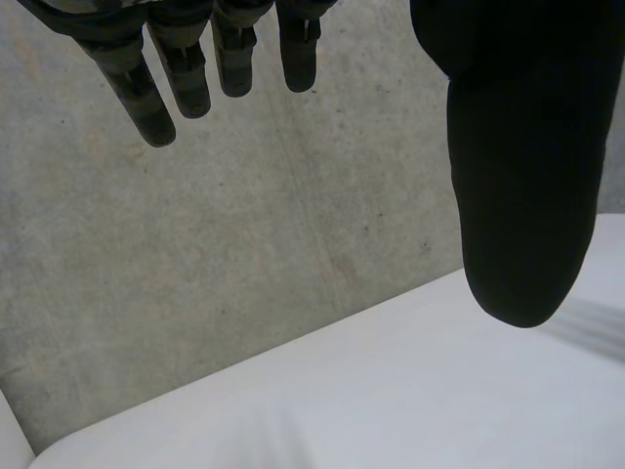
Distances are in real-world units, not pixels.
- Euclidean pixel x=97, y=217–pixel x=77, y=191: 4.9 cm
- camera depth of pixel x=314, y=233: 72.3 cm
- pixel x=125, y=376 z-depth: 65.8 cm
- pixel x=599, y=273 distance to camera: 63.7 cm
- nearer to lens (pixel x=77, y=191 / pixel x=409, y=132): pixel x=77, y=191
- pixel x=99, y=71 z distance from camera: 60.2 cm
